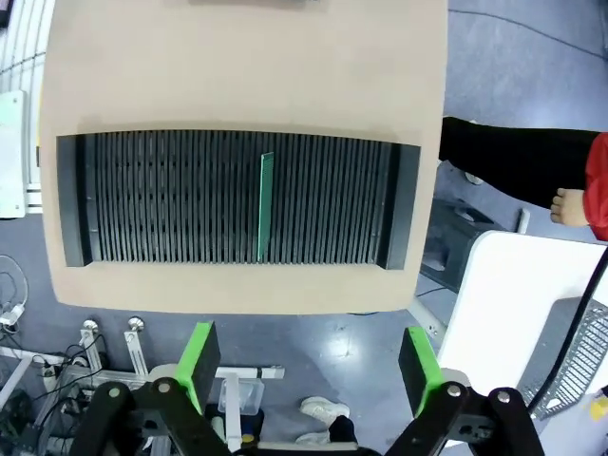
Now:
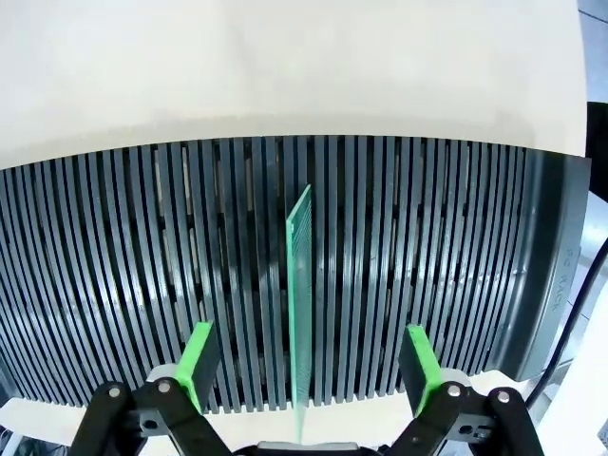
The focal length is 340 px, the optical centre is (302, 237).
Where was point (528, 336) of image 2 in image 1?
[388, 241]
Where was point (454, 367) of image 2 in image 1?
[347, 255]
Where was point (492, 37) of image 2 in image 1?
[372, 86]
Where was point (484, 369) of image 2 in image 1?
[366, 262]
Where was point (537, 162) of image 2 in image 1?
[388, 149]
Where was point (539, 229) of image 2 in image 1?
[390, 182]
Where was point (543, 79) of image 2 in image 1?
[406, 106]
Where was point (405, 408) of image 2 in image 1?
[323, 287]
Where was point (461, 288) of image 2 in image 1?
[344, 207]
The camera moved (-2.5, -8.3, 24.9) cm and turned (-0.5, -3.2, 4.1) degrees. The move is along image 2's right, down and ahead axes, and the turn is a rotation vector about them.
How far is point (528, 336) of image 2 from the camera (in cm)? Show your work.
Match in image 1: (388, 241)
Lens distortion: too large to triangulate
Depth by eye ≈ 20.9 cm
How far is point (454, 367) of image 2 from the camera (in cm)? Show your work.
Match in image 1: (347, 255)
Lens distortion: too large to triangulate
Depth by eye ≈ 23.0 cm
